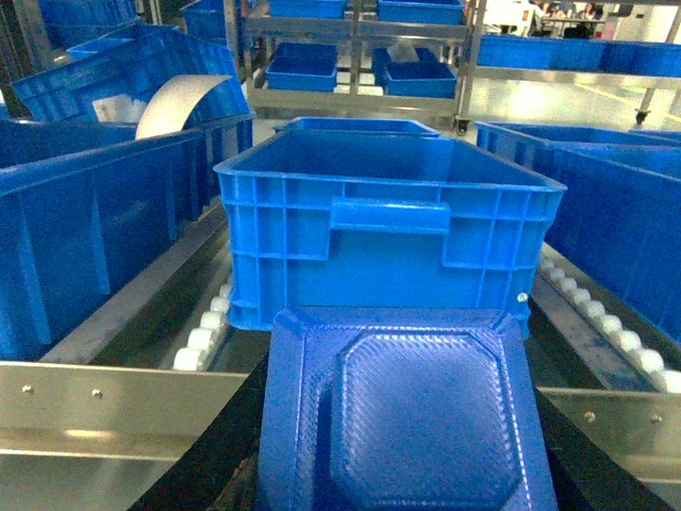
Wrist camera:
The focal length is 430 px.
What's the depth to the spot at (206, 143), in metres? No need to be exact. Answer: 0.78 metres.
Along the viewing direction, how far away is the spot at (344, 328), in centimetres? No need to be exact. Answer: 7 centimetres.
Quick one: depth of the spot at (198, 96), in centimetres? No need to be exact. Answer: 68 centimetres.
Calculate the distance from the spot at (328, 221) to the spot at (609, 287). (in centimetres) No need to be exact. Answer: 40 centimetres.
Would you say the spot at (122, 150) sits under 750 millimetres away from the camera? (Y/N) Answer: Y.
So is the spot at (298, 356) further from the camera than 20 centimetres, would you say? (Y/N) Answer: N.
